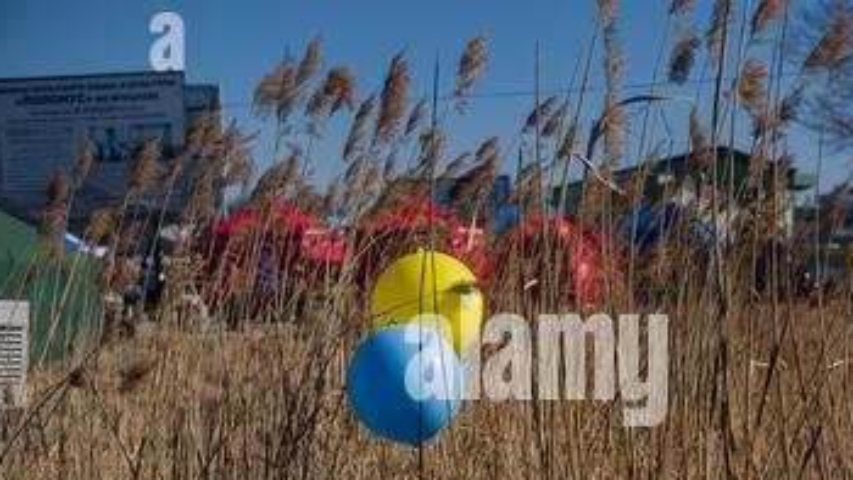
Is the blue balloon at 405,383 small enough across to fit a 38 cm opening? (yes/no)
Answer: Yes
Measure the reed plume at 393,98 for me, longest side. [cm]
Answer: 20 cm
